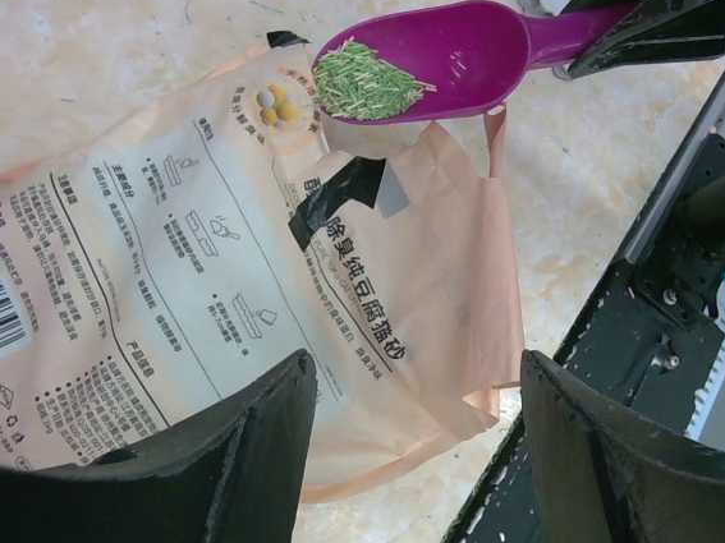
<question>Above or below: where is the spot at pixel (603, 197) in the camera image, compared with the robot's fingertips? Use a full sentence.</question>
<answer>In the camera image, the spot at pixel (603, 197) is above the robot's fingertips.</answer>
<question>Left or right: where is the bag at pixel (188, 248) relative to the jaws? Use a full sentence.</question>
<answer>With respect to the fingers, the bag at pixel (188, 248) is located on the left.</answer>
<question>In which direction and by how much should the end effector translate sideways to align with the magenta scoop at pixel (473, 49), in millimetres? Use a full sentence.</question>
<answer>Lining my fingers up with the magenta scoop at pixel (473, 49) takes a sideways move of 31 mm right.</answer>
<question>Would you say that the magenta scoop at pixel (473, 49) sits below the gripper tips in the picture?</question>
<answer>No.</answer>
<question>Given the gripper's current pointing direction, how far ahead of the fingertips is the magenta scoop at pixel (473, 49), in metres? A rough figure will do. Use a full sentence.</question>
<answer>In the pointing direction, the distance still to close between the jaws and the magenta scoop at pixel (473, 49) is 0.22 m.</answer>
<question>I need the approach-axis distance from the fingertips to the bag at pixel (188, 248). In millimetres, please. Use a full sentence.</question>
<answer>Along where the gripper points, the separation between its tips and the bag at pixel (188, 248) is 84 mm.</answer>
